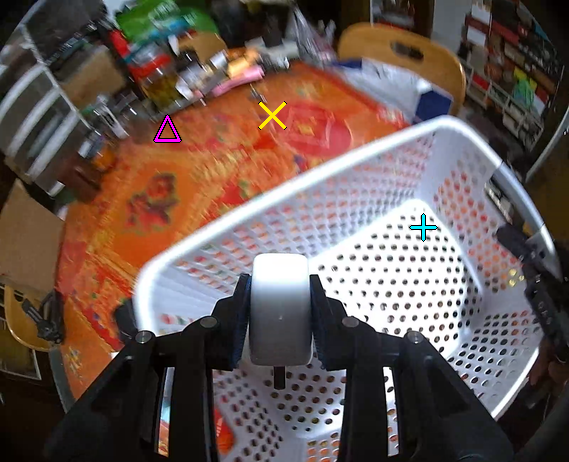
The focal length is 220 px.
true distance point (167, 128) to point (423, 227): 53cm.
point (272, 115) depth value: 38cm.
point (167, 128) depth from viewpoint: 43cm.
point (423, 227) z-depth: 22cm.
